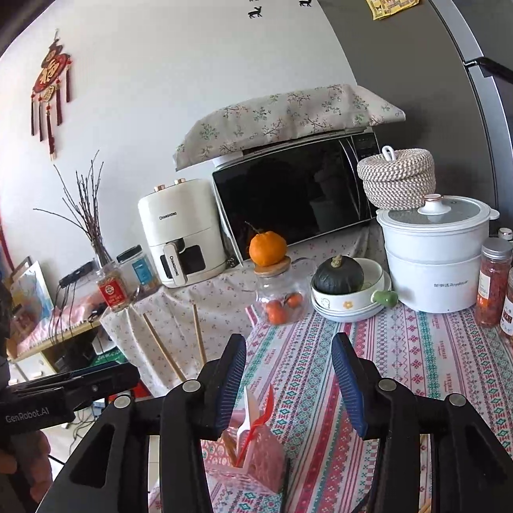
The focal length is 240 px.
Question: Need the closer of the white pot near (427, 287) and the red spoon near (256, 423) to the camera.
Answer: The red spoon.

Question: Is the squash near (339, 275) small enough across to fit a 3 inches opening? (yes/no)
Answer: No.

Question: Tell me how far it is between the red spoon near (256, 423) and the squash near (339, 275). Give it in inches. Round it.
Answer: 12 inches.

